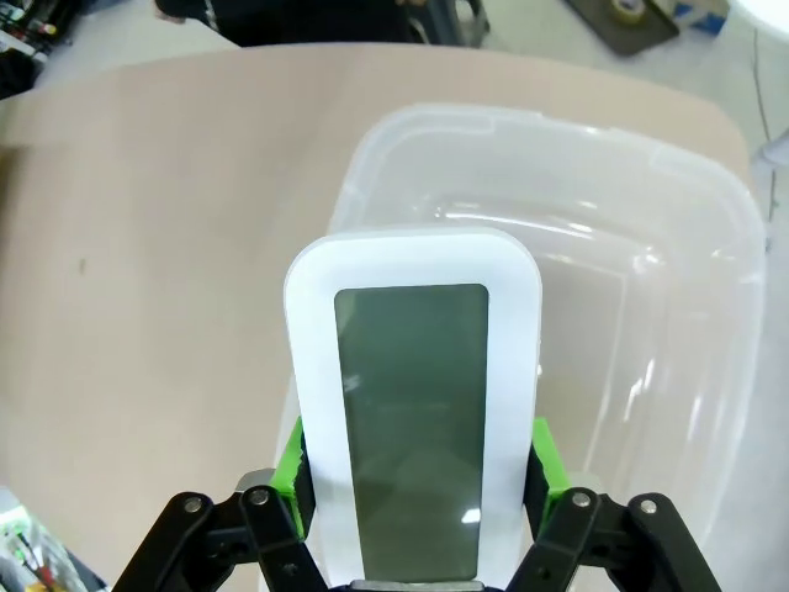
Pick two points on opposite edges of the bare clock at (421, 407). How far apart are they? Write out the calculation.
True size ≈ 6.2 cm
Opposite edges: (301, 407), (533, 407)
Size in pixels = 533 - 301 = 232 px
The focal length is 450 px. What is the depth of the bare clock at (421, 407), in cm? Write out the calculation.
Distance from the camera = focal length × true size / size in pixels = 450 × 6.2 / 232 = 12.0 cm
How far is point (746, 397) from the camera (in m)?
0.163
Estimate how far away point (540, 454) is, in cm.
11.5
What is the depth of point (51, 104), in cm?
45.7
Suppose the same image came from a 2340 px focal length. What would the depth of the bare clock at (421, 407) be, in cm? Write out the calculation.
Distance from the camera = focal length × true size / size in pixels = 2340 × 6.2 / 232 = 62.5 cm
